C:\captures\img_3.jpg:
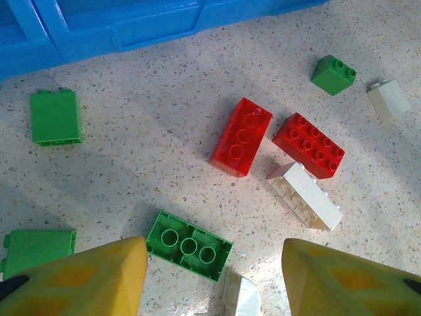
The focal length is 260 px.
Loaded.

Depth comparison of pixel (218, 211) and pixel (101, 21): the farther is pixel (218, 211).
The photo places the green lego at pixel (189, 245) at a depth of 20.0 cm.
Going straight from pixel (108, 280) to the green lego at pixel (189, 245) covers 14.3 cm.
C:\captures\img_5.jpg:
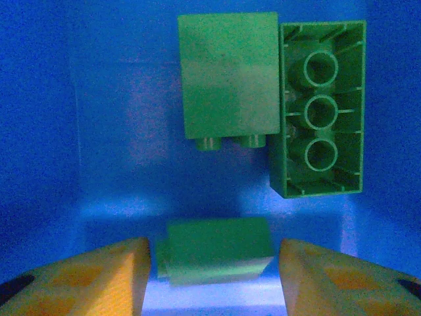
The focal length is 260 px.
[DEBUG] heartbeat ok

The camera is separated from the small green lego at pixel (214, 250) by 9.1 cm.
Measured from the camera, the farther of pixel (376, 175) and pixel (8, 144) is pixel (376, 175).
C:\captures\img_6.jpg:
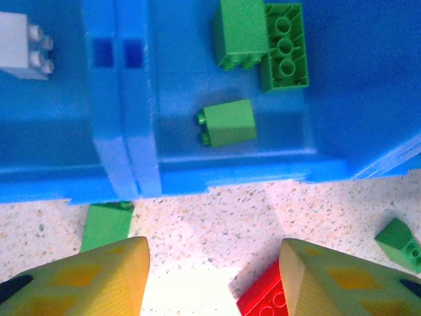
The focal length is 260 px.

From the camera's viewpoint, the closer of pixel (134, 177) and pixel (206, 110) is pixel (134, 177).
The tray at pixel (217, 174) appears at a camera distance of 16.1 cm.
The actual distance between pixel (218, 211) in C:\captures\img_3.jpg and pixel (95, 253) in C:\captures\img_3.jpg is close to 15.8 cm.
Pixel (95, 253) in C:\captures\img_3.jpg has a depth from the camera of 7.5 cm.
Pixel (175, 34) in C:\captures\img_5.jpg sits 10.8 cm from the camera.
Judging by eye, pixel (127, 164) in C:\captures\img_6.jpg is 11.2 cm from the camera.
